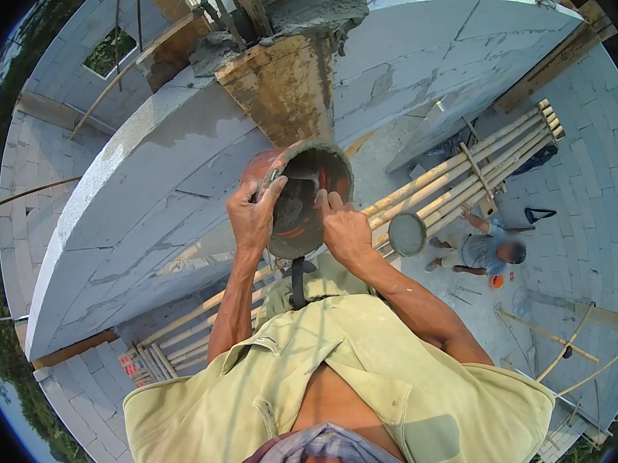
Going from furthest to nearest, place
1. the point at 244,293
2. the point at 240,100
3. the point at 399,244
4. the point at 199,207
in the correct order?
the point at 399,244 > the point at 199,207 > the point at 244,293 > the point at 240,100

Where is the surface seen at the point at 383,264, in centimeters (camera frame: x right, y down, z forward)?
(12.6, 5.7, 38.8)

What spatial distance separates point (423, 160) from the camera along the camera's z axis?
279.9 centimetres

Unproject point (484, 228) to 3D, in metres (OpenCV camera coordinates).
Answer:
(1.335, -0.024, 1.459)

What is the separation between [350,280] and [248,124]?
391 mm

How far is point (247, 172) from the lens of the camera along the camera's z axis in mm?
443

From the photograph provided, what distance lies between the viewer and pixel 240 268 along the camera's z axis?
0.366 meters

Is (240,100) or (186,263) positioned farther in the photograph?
(186,263)

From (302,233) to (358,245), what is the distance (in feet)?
0.584

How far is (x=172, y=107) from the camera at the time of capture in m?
0.276

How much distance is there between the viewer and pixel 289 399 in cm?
17.6

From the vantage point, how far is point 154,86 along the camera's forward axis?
0.265 metres

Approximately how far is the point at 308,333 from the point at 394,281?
0.568 ft

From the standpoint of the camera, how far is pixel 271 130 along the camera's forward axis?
46.7 cm

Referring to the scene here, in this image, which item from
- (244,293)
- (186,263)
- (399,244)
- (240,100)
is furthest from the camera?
(186,263)

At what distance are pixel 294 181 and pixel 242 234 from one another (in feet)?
0.860

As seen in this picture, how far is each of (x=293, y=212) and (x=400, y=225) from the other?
862 millimetres

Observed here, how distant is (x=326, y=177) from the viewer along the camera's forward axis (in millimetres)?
541

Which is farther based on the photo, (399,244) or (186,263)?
(186,263)

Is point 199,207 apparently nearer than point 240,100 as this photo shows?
No

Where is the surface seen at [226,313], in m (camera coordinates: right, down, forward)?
(-0.141, 0.138, 0.369)

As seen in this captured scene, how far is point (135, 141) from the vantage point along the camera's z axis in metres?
0.281

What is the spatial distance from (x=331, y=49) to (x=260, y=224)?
0.298m
